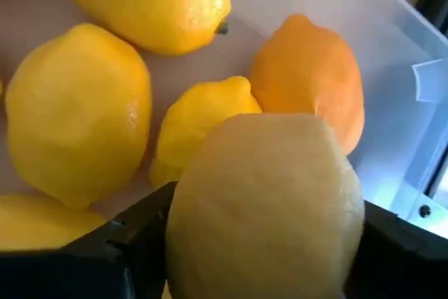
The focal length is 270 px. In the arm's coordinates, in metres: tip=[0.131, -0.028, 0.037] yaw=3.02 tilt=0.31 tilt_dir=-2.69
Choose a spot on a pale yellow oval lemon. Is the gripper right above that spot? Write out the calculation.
Pale yellow oval lemon: pixel (265, 208)
Where the gripper would land: (252, 195)
Offset right in the picture ≈ -0.012 m, after correcting for the viewing angle (in raw pixels, the point is right of the landing spot)
Offset up in the picture ≈ 0.012 m, after correcting for the viewing angle (in raw pixels, the point is below the landing spot)
Picture right, in the arm's axes = (cos(yaw), sin(yaw)) = (cos(3.02), sin(3.02)) = (-0.993, 0.121)
Picture up, in the arm's axes = (-sin(yaw), cos(yaw)) = (-0.121, -0.993)
Move = offset right × picture right + offset up × picture up = -0.012 × (-0.993, 0.121) + 0.012 × (-0.121, -0.993) = (0.010, -0.013) m
Goal = tip + move = (0.131, -0.028) + (0.010, -0.013) = (0.141, -0.041) m
Length of the move = √(0.010² + (-0.013)²) = 0.016 m
Lined up (within 0.02 m)? 0.016 < 0.02, so yes
